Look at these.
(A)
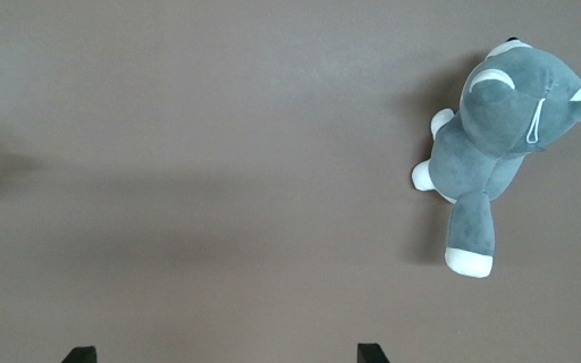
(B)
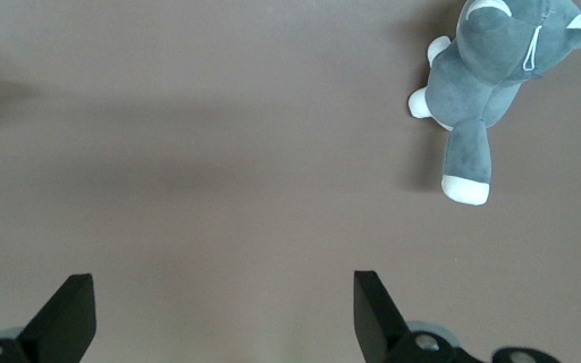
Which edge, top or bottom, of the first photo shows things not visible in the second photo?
top
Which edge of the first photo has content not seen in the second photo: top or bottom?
top
